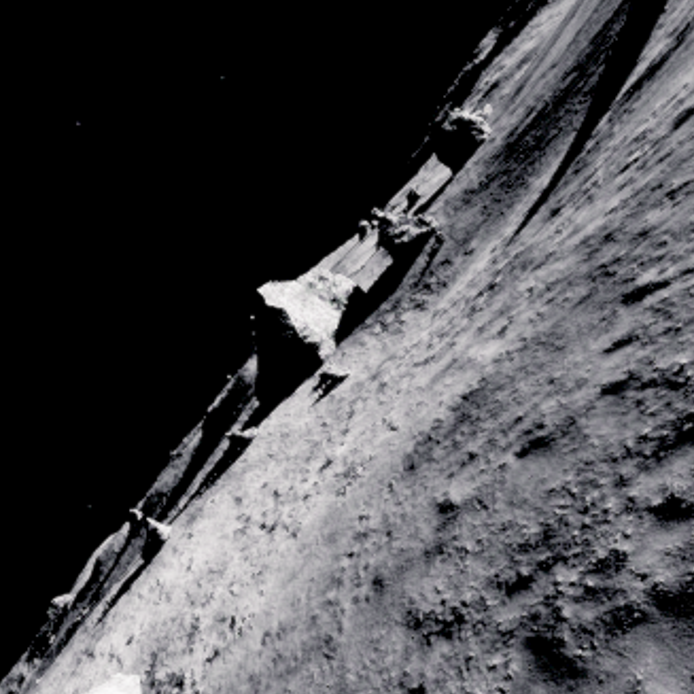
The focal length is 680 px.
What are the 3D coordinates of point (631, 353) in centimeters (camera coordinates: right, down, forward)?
(413, 10, 941)

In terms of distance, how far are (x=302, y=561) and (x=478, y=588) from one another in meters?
9.96

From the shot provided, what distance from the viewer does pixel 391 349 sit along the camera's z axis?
42267 mm

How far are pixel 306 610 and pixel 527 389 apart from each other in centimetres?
695

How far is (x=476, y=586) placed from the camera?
29.0 ft

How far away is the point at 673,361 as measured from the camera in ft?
27.0

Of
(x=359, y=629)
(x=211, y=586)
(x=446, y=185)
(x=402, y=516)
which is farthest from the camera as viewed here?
(x=446, y=185)

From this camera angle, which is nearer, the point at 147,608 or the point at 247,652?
the point at 247,652

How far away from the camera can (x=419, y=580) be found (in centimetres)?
1060

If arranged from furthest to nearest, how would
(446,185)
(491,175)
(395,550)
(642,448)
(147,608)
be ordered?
1. (446,185)
2. (491,175)
3. (147,608)
4. (395,550)
5. (642,448)

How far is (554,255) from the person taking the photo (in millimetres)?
18047

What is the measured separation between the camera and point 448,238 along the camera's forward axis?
50.3m

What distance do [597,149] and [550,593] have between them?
70.1 feet

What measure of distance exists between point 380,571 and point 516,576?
4.68m

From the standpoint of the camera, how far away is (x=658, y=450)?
7.24m

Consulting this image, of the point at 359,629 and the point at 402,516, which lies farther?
the point at 402,516

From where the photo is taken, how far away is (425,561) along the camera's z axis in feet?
35.7

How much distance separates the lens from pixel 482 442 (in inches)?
488

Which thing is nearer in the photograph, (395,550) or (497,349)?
(395,550)

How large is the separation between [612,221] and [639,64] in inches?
738

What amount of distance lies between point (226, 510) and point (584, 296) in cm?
2729

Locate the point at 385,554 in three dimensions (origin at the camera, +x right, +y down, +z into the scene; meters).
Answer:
(0.79, 4.07, 12.81)

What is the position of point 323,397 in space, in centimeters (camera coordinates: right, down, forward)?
(-128, 355, 4512)
